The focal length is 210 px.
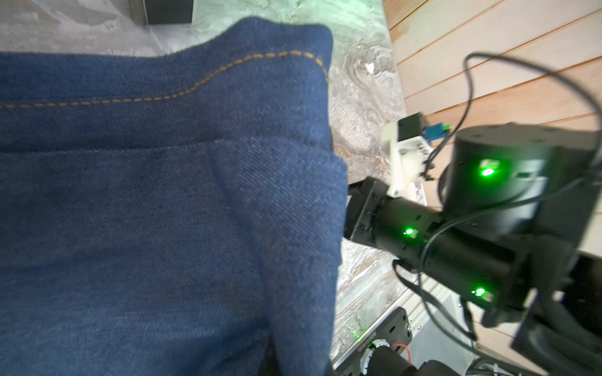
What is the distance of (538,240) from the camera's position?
4.60 inches

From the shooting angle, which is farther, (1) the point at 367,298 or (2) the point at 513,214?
(1) the point at 367,298

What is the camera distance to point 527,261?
0.123 m

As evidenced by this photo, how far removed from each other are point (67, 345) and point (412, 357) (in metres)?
0.515

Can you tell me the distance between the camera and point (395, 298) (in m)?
0.388

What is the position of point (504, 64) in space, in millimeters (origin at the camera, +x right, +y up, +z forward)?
(333, 192, 336)

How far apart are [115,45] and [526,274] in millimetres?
363

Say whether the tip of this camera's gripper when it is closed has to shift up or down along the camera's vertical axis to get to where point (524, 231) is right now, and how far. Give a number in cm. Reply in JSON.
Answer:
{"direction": "up", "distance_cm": 3.0}

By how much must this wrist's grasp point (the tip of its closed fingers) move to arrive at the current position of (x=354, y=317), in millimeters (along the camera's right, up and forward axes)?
(96, -141, 248)

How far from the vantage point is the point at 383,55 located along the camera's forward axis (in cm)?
37.2

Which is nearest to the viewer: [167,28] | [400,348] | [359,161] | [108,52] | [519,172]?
[519,172]

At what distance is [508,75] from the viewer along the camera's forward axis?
1.107 feet

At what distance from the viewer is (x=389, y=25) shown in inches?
17.30

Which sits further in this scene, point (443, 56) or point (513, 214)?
point (443, 56)

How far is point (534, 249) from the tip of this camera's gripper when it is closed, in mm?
138

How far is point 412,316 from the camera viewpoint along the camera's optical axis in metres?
0.409

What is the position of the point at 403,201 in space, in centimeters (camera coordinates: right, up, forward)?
(10.4, -0.8, 20.4)

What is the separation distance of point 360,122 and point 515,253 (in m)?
0.264

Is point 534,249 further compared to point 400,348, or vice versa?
point 400,348

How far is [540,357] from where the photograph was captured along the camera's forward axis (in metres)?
0.115

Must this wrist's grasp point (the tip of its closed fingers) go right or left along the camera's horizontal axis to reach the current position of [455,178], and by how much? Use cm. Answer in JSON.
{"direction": "right", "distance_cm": 10.6}

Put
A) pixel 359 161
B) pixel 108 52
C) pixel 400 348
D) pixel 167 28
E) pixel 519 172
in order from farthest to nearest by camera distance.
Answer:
pixel 400 348, pixel 359 161, pixel 167 28, pixel 108 52, pixel 519 172

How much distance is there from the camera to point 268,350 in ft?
0.223

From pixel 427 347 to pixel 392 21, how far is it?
0.634 m

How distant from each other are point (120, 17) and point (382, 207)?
306 millimetres

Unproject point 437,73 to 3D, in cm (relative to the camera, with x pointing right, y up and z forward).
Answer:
(27.6, 21.6, 41.0)

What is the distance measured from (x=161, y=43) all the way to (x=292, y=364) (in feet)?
0.923
